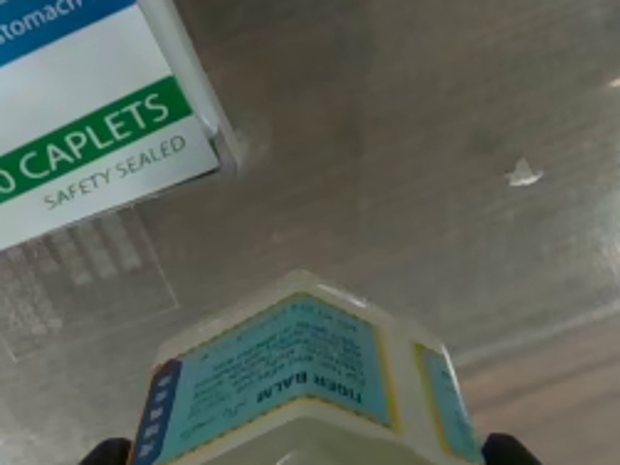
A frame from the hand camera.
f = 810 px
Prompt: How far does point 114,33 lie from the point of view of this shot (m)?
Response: 0.079 m

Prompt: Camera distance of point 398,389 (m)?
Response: 0.088 m

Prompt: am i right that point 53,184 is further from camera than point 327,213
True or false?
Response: false

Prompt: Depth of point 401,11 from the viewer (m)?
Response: 0.120 m

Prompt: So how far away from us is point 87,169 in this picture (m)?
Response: 0.087 m

